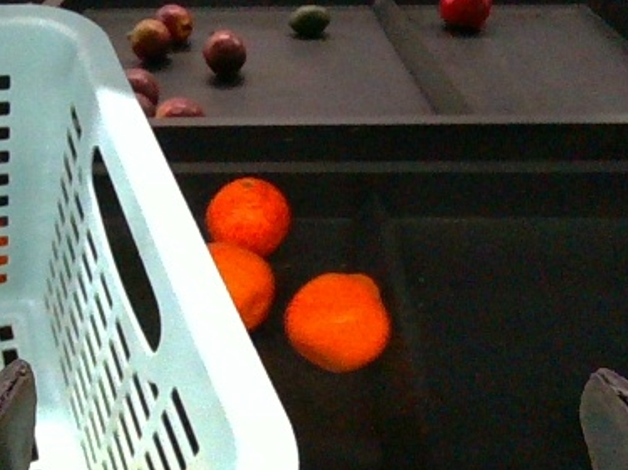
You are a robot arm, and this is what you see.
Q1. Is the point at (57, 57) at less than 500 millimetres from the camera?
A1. yes

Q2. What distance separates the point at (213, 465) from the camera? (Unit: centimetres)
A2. Maybe 19.8 centimetres.

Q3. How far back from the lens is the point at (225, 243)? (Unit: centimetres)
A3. I'd estimate 53.0 centimetres.

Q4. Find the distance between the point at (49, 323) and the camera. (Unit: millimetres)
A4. That's 402 millimetres.

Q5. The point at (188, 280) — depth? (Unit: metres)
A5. The camera is 0.231 metres from the point at (188, 280).

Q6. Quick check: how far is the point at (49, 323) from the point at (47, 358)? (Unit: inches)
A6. Straight line: 0.9 inches.

